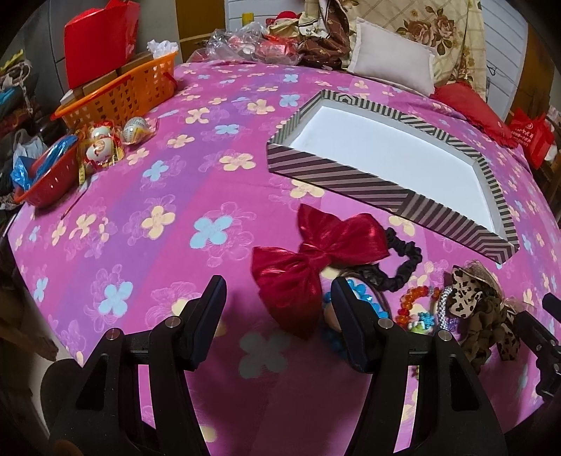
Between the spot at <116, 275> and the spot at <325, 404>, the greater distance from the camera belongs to the spot at <116, 275>.
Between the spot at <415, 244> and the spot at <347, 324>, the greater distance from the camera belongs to the spot at <415, 244>.
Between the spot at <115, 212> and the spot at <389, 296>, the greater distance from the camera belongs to the spot at <115, 212>.
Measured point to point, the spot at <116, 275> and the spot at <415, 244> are 28.5 centimeters apart.
